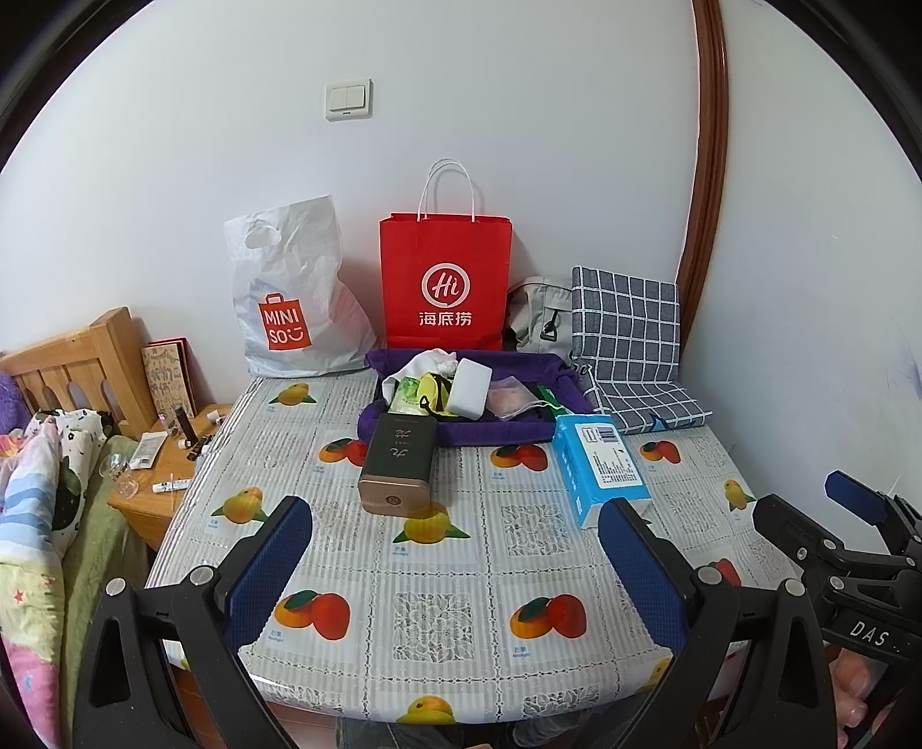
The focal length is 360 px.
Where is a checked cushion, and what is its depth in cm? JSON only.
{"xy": [629, 341], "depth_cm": 62.3}
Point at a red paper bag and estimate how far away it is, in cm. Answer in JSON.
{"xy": [444, 282], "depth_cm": 60.4}
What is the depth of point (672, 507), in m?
0.42
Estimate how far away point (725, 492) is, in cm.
44.0
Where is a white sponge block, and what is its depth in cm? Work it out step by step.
Location: (468, 386)
Opposite edges: (452, 384), (487, 394)
Apparent span = √((487 - 452)² + (394 - 384)²) = 36 px
Actual span ≈ 5.3 cm
Depth = focal length · actual span / apparent span = 360 · 5.3 / 36 = 53.0 cm
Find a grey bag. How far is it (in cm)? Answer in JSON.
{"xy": [539, 322], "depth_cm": 67.5}
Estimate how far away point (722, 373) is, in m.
0.66
